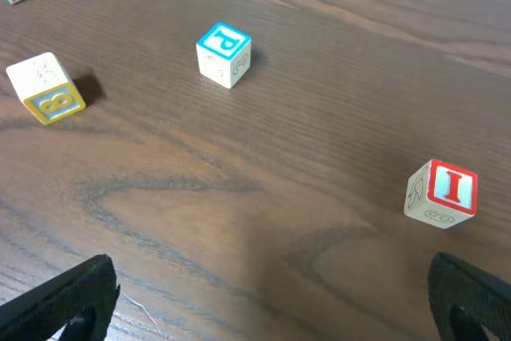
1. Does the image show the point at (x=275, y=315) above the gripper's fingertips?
No.
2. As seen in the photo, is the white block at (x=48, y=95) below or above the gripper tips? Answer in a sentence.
In the photo, the white block at (x=48, y=95) is above the gripper tips.
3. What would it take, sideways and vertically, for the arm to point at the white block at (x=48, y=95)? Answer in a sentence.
Jog 141 millimetres to the left and 25 millimetres up.
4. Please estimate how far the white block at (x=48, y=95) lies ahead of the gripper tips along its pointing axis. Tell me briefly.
131 millimetres forward.
